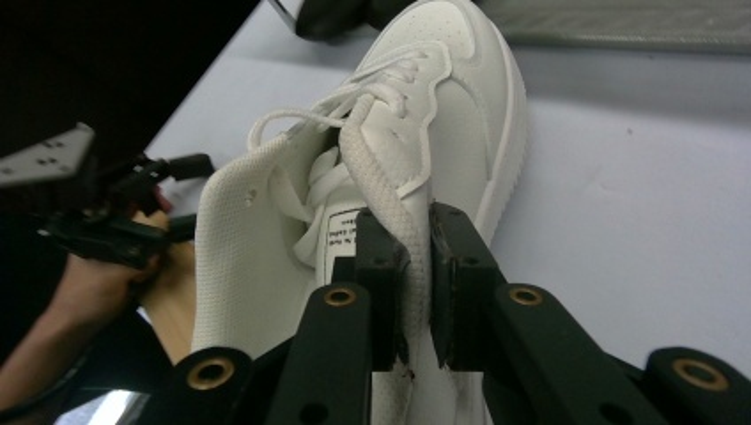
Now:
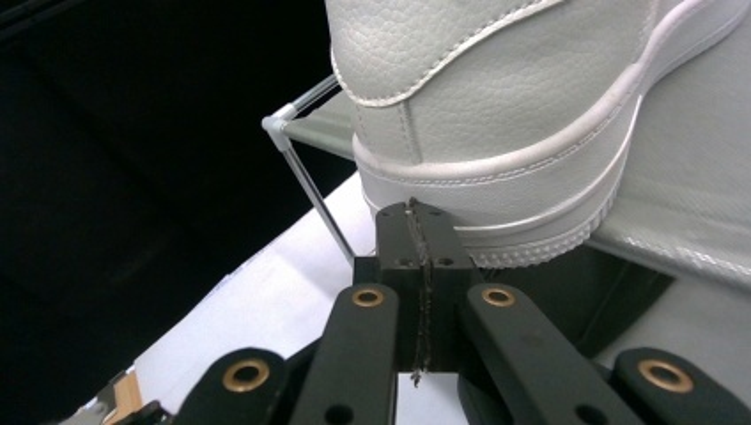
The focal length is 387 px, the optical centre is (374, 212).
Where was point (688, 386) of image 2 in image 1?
on the gripper
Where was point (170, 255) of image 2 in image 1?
hidden
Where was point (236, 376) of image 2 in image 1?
on the gripper
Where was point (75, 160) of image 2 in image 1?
[24, 64]
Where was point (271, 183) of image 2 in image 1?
hidden
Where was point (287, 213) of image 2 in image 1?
hidden
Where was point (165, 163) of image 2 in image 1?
[118, 55]
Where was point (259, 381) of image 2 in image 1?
on the gripper
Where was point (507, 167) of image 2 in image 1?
out of view
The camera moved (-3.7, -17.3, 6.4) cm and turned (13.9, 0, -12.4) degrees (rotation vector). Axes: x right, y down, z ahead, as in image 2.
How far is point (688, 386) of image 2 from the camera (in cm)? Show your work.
Match in image 1: it moves with the camera, so can't triangulate
Depth ≈ 5.0 cm
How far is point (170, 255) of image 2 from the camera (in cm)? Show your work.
Match in image 1: hidden, so can't triangulate
Depth ≈ 119.2 cm
